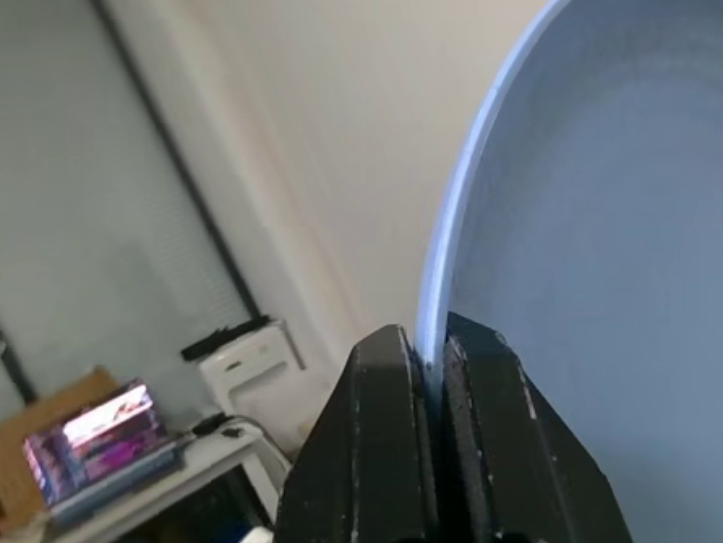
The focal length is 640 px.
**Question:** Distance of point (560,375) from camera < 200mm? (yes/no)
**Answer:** Yes

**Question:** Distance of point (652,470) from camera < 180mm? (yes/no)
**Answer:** Yes

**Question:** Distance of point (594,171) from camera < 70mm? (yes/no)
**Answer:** No

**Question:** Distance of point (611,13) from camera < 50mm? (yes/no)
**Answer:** No

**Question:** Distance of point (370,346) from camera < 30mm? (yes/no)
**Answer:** No

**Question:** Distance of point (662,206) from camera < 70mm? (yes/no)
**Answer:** No

